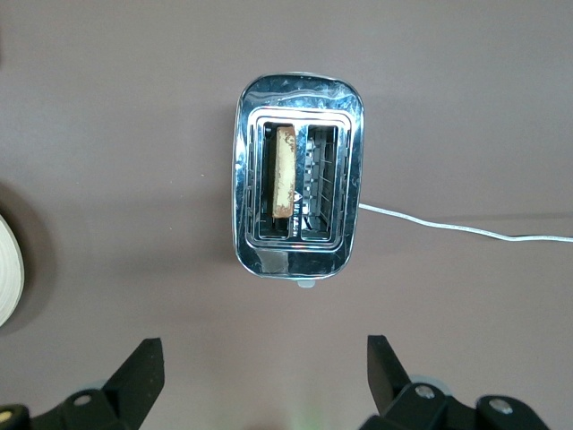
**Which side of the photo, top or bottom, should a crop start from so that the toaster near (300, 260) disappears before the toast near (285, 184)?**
bottom

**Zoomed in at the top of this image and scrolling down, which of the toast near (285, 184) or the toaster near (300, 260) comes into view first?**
the toast

